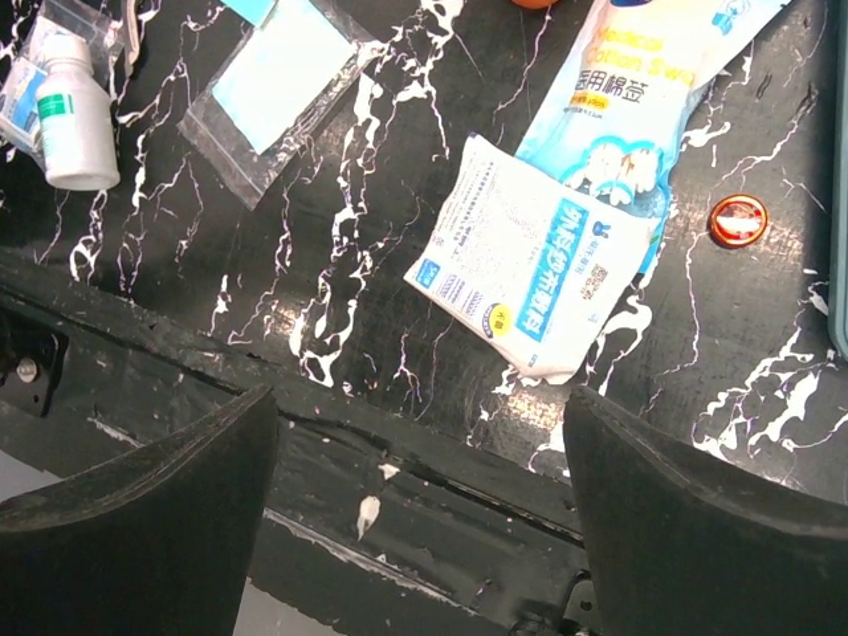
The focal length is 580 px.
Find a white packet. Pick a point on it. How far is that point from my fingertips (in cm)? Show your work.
Where the fingertips would meet: pixel (419, 397), depth: about 14.9 cm
White packet: pixel (531, 257), depth: about 29.5 cm
Forward = object depth - fingertip depth = 29.5 - 14.9 = 14.6 cm
Right of the fingertips: about 5.6 cm
Down from the fingertips: about -5.3 cm
Distance = sqrt(forward^2 + right^2 + down^2) = sqrt(14.6^2 + 5.6^2 + (-5.3)^2) = 16.5 cm
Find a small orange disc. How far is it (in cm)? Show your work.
Pixel: (740, 215)
Edge pixels: (738, 195), (738, 247)
Apparent size = 247 - 195 = 52 px
Physical size: about 2.6 cm
Distance from the camera = focal length * physical size / apparent size = 580 * 2.6 / 52 = 29.0 cm
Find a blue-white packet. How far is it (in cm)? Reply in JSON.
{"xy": [653, 49], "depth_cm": 27.9}
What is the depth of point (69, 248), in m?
0.442
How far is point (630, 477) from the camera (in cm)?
10.0
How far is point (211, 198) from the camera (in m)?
0.397
